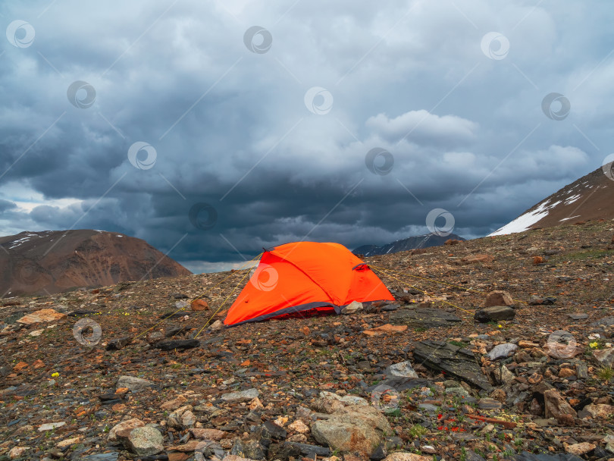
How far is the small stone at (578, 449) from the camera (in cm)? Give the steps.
Edge pixels: (565, 450), (595, 445)
Physical size ~ 35.4 cm
Size in the image = sqrt((595 - 565)**2 + (450 - 445)**2) = 30 px
Focal length ~ 380 px
Distance from the camera = focal length * physical size / size in the image = 380 * 35.4 / 30 = 448.4 cm
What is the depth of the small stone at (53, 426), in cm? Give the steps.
Edge pixels: (38, 428), (64, 424)
Physical size ~ 38.3 cm
Size in the image = sqrt((64 - 38)**2 + (428 - 424)**2) = 26 px
Distance from the camera = focal length * physical size / size in the image = 380 * 38.3 / 26 = 559.8 cm
